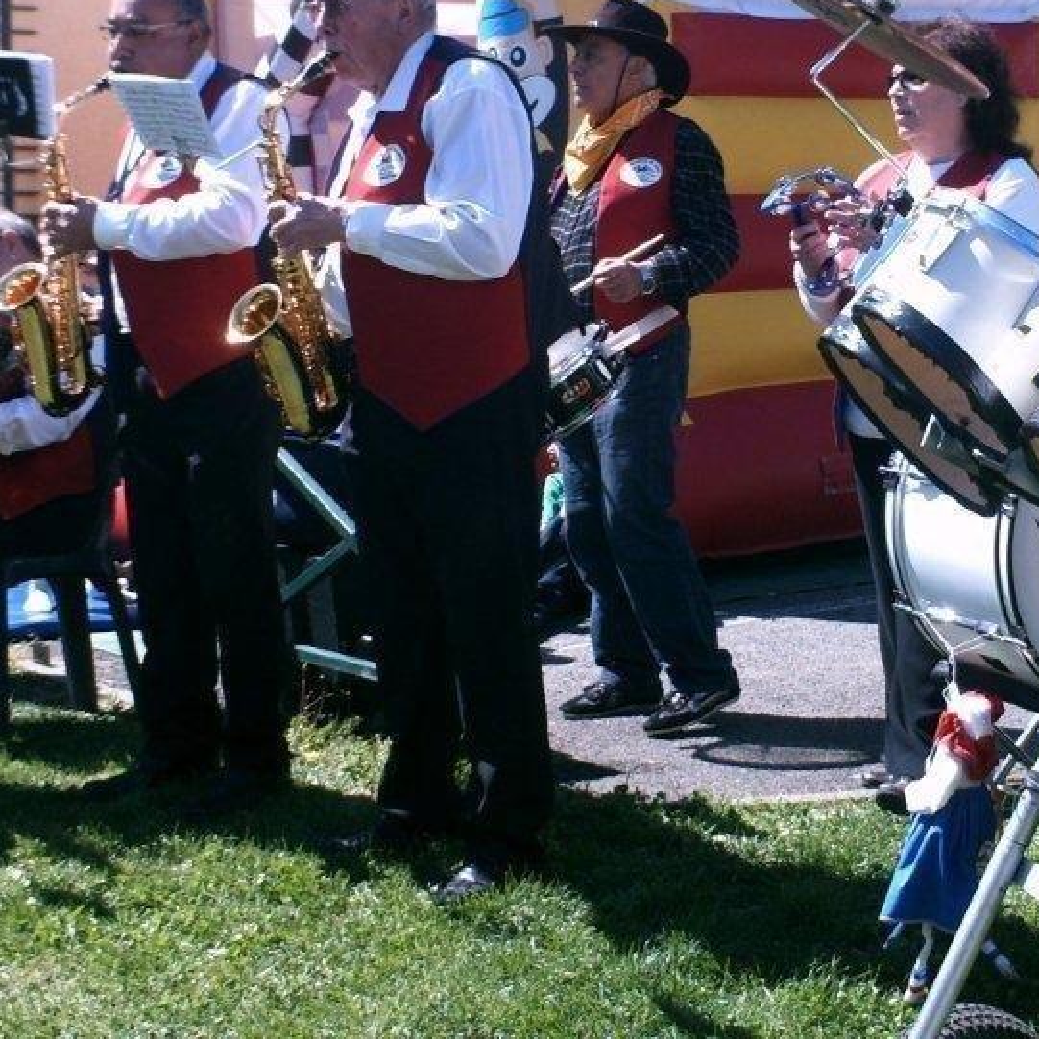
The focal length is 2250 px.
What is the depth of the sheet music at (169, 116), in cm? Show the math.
Endpoints: (109, 76), (217, 154)
True size ≈ 29.3 cm
Size in the image = √((217 - 109)² + (154 - 76)²) = 133 px
Depth = focal length · true size / size in the image = 2250 · 29.3 / 133 = 495.7 cm
